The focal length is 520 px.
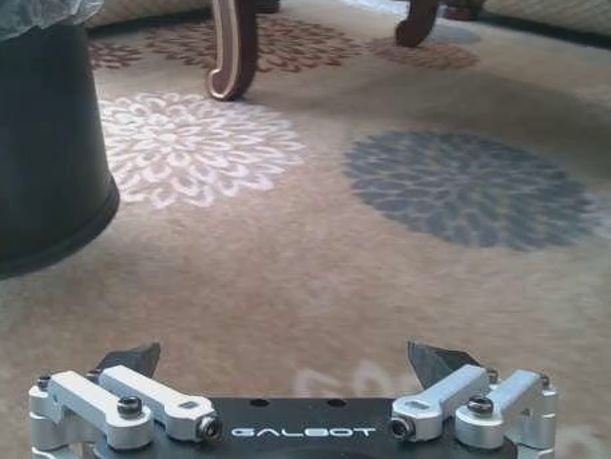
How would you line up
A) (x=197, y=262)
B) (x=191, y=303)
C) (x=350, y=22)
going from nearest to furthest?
(x=191, y=303)
(x=197, y=262)
(x=350, y=22)

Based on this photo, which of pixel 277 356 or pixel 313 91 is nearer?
pixel 277 356

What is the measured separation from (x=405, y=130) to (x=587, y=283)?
1.452 feet

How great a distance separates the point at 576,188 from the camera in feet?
2.738

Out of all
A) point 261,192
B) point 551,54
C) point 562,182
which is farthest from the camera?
point 551,54

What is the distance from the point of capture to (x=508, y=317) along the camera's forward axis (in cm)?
56.2

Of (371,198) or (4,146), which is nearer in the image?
(4,146)

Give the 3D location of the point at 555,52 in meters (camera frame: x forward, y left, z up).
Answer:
(1.546, -0.706, 0.501)

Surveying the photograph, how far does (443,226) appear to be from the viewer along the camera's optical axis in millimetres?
703

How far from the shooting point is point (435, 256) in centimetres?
64.4

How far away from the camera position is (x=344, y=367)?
0.482 metres

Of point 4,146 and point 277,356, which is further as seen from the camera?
point 277,356

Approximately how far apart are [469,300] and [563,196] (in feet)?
1.084

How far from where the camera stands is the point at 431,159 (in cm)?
87.4

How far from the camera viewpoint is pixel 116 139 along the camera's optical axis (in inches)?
32.89

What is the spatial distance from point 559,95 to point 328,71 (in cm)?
51.6

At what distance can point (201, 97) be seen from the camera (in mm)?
1027

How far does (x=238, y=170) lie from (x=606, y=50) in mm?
1353

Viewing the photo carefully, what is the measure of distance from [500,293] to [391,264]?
0.401ft

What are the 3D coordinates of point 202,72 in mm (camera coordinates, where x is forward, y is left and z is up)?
(1148, 230, 347)

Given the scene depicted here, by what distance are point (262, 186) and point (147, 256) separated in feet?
0.717

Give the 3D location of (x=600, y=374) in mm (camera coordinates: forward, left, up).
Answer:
(510, -274, -135)

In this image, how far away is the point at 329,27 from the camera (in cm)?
160.2
